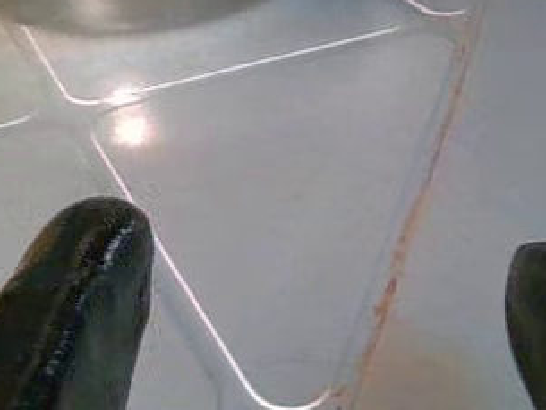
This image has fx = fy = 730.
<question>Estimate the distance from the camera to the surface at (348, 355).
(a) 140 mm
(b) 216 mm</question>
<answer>a</answer>
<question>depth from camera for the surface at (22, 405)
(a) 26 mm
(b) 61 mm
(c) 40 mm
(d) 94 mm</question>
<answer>b</answer>
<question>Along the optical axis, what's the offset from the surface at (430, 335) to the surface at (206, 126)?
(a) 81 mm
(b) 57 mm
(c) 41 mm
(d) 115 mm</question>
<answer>b</answer>
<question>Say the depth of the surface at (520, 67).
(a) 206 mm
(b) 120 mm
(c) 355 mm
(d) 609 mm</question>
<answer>a</answer>
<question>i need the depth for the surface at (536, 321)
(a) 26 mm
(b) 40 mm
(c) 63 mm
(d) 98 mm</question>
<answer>d</answer>
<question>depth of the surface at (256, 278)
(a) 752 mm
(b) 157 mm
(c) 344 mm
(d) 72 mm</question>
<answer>b</answer>
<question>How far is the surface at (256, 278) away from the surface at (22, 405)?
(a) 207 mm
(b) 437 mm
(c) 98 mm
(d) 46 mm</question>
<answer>c</answer>
